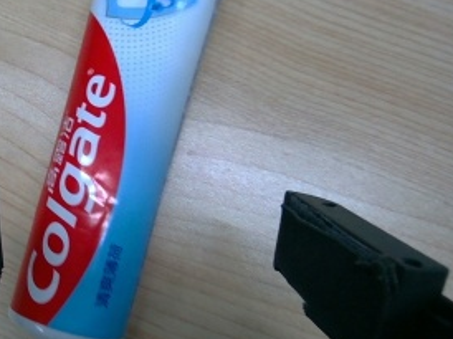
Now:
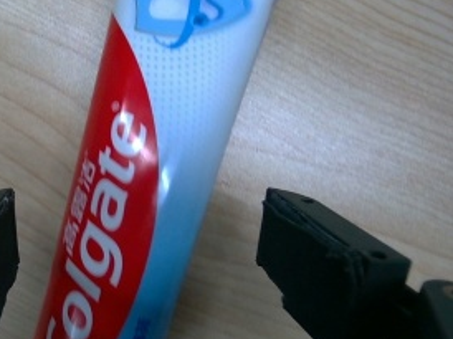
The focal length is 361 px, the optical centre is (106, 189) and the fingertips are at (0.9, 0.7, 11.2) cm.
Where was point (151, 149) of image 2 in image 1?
[119, 100]
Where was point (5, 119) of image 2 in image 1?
[2, 106]
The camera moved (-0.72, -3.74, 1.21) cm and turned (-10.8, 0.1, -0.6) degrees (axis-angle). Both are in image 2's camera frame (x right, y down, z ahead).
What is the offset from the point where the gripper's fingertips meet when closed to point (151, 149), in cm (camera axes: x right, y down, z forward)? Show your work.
Match in image 1: (119, 100)
Lens distortion: small
Without the rotation = (119, 100) rotated by (10.8, -0.1, 0.6) degrees = (121, 24)
Shift in y = 24 - 149 = -125 px
Pixels from centre = 24 - 189 = -165 px
Depth = (focal length * move down - pixels from centre * move ahead) / shift = (361 * (-3.74) - (-165) * 1.21) / (-125) = (-1350.14 - (-199.65)) / (-125) = -1150.49 / (-125) = 9.2 cm
Right of the camera = (x - centre x) * depth / focal length = (151 - 106) * 9.2 / 361 = 1.1 cm
Down from the camera = (y - centre y) * depth / focal length = (149 - 189) * 9.2 / 361 = -1.0 cm
Offset = (right, down, depth) - fingertips = (1.1, -1.0, 9.2) - (0.9, 0.7, 11.2) = (0.2, -1.7, -2.0) cm
Is that point where the fingertips would close? no
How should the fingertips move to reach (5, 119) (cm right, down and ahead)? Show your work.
Match in image 1: (2, 106)
Lens distortion: small
Without the rotation = (2, 106) rotated by (10.8, -0.1, 0.6) degrees = (-4, 29)
Shift in y = 29 - 119 = -90 px
Pixels from centre = 29 - 189 = -160 px
Depth = (focal length * move down - pixels from centre * move ahead) / shift = (361 * (-3.74) - (-160) * 1.21) / (-90) = (-1350.14 - (-193.6)) / (-90) = -1156.54 / (-90) = 12.9 cm
Right of the camera = (x - centre x) * depth / focal length = (5 - 106) * 12.9 / 361 = -3.6 cm
Down from the camera = (y - centre y) * depth / focal length = (119 - 189) * 12.9 / 361 = -2.5 cm
Offset = (right, down, depth) - fingertips = (-3.6, -2.5, 12.9) - (0.9, 0.7, 11.2) = (-4.5, -3.2, 1.7) cm
Is that point where the fingertips would close? no
